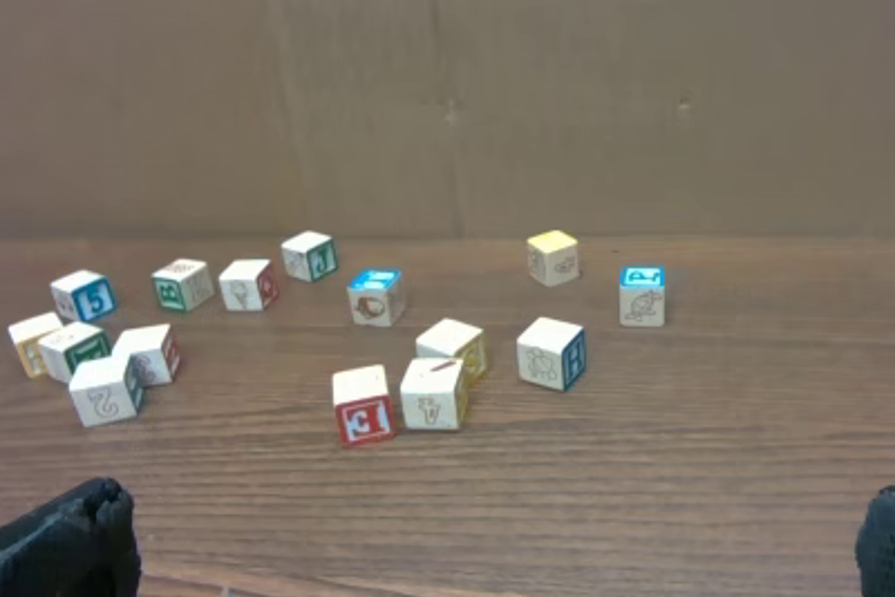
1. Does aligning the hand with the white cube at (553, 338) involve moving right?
yes
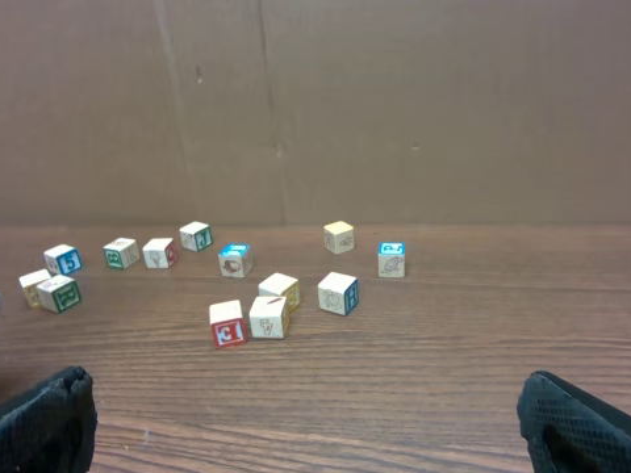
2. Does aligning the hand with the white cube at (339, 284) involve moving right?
yes
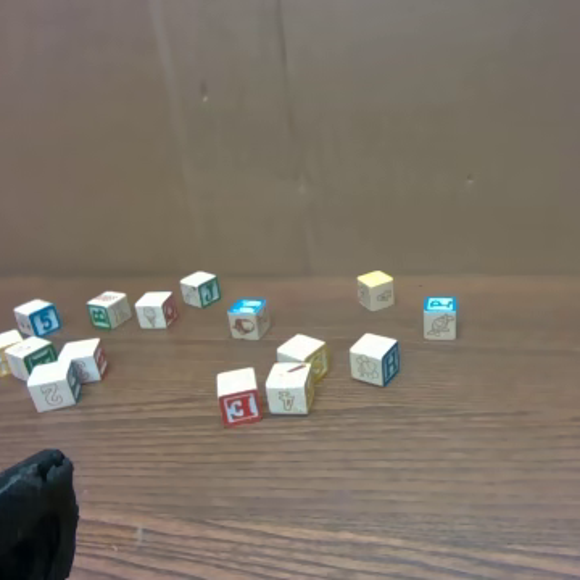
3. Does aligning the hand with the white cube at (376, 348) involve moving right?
yes
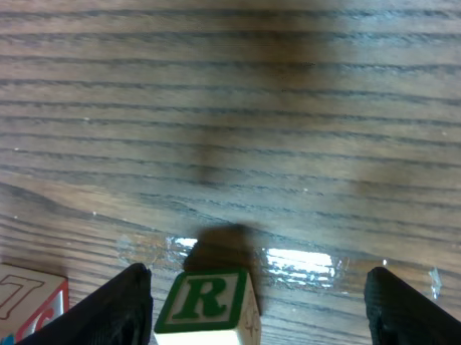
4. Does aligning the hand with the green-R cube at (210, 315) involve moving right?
no
